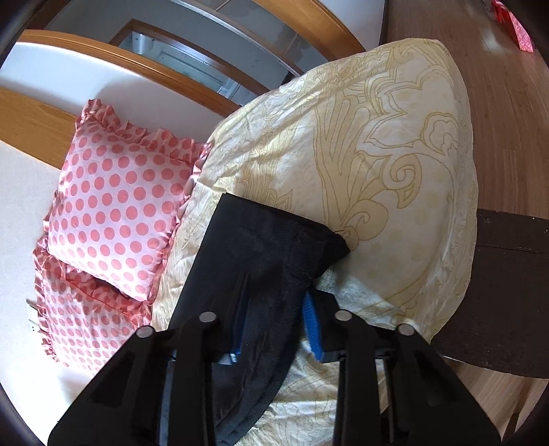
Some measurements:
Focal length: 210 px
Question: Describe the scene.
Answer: A dark piece of clothing lies on a bed with a cream patterned cover, next to pink polka-dot pillows with ruffled edges. Black gripper fingers reach in from the bottom of the view. Wooden trim is visible at the top and a brown floor on the right.

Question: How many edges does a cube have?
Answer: A cube has 12 edges.

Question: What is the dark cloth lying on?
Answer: It is lying on a bed with a cream patterned cover.

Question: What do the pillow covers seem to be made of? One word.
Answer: Fabric

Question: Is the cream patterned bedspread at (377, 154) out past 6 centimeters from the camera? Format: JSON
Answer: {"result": true}

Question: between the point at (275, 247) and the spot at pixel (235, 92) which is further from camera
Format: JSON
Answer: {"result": "spot at pixel (235, 92)"}

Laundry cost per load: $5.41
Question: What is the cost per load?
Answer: $5.41 per load

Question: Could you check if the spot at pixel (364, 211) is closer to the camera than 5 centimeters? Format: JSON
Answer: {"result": false}

